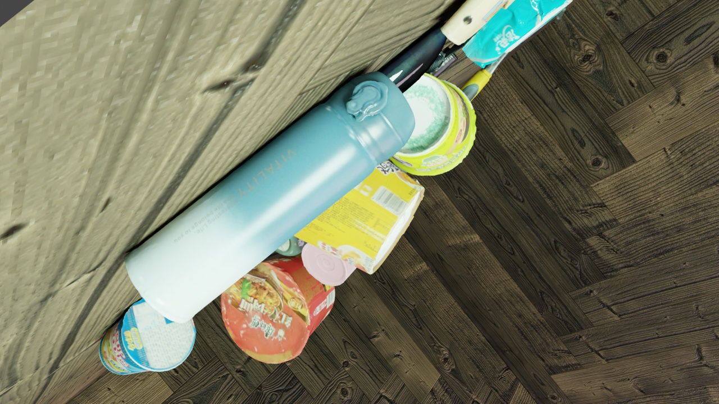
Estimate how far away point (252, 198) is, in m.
0.330
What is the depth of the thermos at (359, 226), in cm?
68.0
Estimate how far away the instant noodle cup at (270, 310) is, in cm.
71.5
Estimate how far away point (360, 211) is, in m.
0.499
